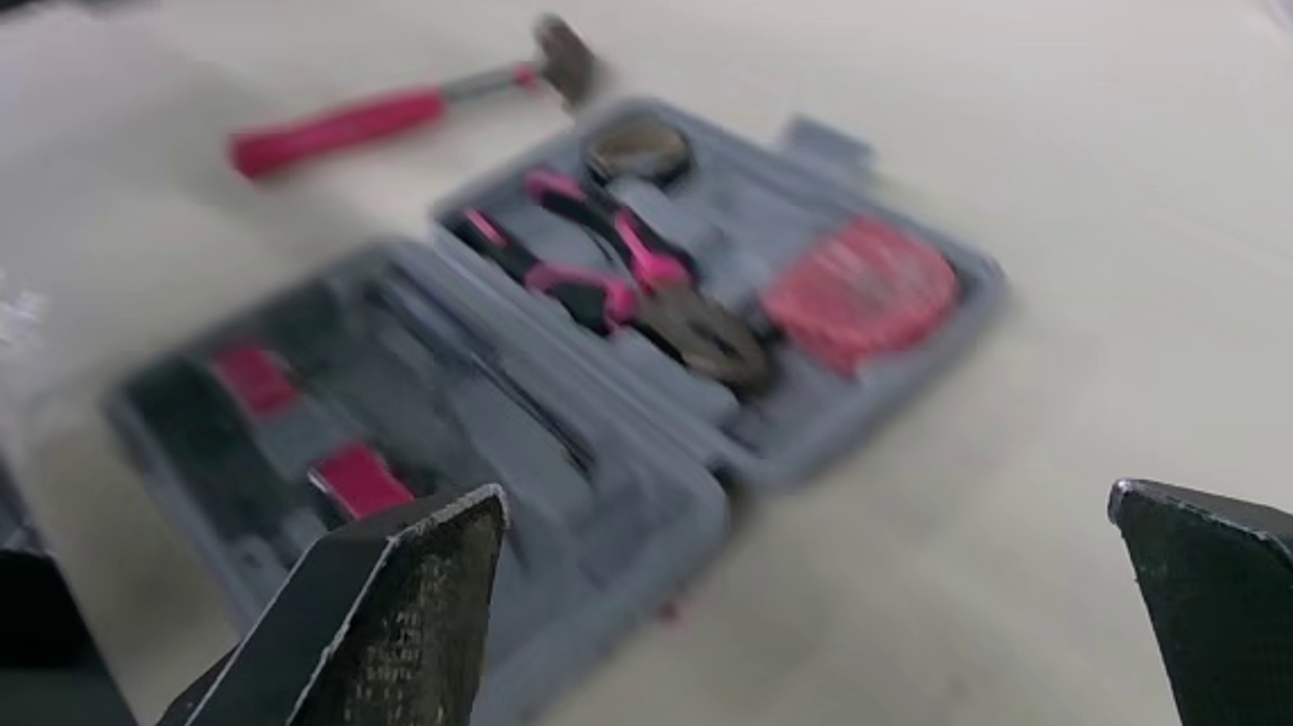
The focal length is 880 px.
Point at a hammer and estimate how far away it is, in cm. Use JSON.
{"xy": [566, 64], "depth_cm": 42.6}
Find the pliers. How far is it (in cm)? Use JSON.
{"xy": [665, 306], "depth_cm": 29.3}
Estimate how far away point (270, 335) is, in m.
0.317
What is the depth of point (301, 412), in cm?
28.1
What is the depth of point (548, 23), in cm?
44.5
